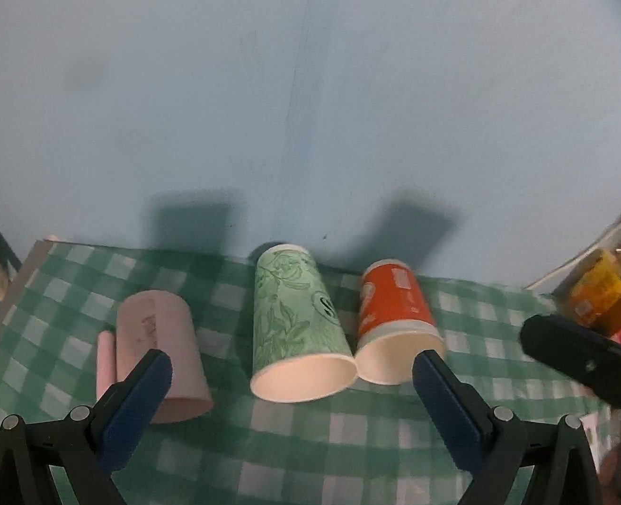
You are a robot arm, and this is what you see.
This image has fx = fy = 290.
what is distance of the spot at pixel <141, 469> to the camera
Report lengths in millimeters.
156mm
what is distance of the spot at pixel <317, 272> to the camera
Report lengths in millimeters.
261mm
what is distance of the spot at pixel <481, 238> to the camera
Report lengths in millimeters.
322mm
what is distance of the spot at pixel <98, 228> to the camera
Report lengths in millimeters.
291mm
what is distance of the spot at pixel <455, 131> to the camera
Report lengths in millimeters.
221mm
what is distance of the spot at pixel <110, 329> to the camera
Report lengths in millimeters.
233mm
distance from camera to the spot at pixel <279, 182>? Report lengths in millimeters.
264mm
